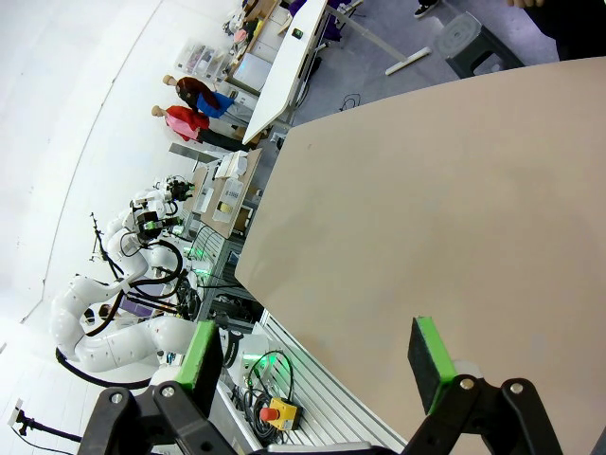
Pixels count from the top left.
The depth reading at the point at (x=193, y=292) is 2.28 m.
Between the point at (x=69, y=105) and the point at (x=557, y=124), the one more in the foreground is the point at (x=557, y=124).
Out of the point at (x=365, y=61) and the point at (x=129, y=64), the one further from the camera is the point at (x=129, y=64).
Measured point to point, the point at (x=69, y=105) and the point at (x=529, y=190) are 5.05 m apart.
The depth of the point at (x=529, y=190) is 0.39 m.
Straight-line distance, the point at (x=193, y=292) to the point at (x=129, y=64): 3.64 m.
